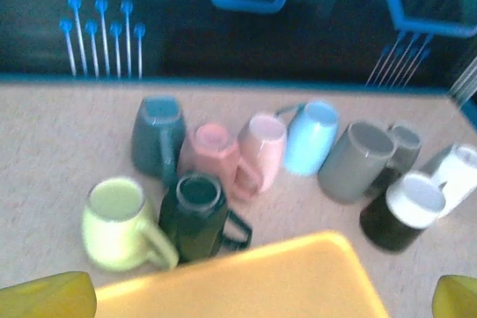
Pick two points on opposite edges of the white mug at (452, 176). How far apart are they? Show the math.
Actual span: about 7.6 cm
Opposite edges: (434, 156), (468, 194)
Span in pixels = sqrt((468 - 434)^2 + (194 - 156)^2) = 51 px
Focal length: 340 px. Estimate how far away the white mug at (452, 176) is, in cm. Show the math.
Distance from the camera = focal length * actual span / span in pixels = 340 * 7.6 / 51 = 50.7 cm
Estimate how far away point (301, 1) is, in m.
0.601
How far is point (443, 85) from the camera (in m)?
0.868
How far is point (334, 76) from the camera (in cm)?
76.0
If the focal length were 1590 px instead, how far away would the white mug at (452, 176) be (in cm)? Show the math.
Distance from the camera = focal length * actual span / span in pixels = 1590 * 7.6 / 51 = 236.9 cm
